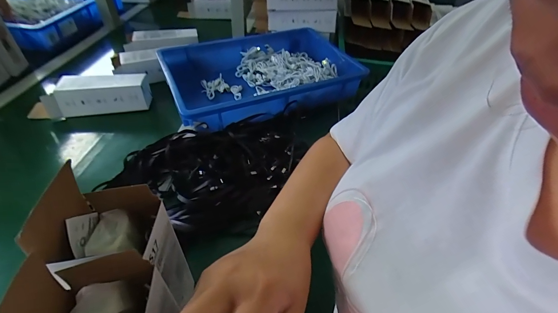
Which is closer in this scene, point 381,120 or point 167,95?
point 381,120

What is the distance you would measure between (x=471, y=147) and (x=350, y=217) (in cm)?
10.3

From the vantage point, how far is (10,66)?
693 mm

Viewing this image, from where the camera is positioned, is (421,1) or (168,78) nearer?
(168,78)

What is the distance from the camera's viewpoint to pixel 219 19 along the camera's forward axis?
43.92 inches

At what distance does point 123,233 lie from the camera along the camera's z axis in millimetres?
236

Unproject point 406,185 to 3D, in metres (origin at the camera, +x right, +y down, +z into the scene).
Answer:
(0.098, 0.022, 0.216)

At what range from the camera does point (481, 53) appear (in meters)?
0.207

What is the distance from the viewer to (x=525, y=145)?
16.7cm

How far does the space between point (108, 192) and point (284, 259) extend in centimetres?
15.7

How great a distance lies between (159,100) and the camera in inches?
27.55

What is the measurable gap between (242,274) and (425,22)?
979 mm

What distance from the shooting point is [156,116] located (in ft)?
2.200

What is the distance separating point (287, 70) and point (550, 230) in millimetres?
632

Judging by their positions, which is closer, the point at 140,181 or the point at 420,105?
the point at 420,105

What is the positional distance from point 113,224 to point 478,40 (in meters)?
0.328

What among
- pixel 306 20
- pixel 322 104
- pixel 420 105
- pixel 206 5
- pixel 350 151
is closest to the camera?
pixel 420 105

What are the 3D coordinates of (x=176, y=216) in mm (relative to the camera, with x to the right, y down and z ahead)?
(-147, 86, 402)

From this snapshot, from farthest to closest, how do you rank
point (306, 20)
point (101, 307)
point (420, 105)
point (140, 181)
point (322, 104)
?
point (306, 20), point (322, 104), point (140, 181), point (420, 105), point (101, 307)

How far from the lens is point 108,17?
969 millimetres

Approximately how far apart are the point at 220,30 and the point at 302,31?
1.779ft

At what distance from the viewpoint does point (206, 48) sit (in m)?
0.713

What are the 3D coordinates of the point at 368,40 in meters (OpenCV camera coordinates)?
(0.275, -0.358, 0.864)
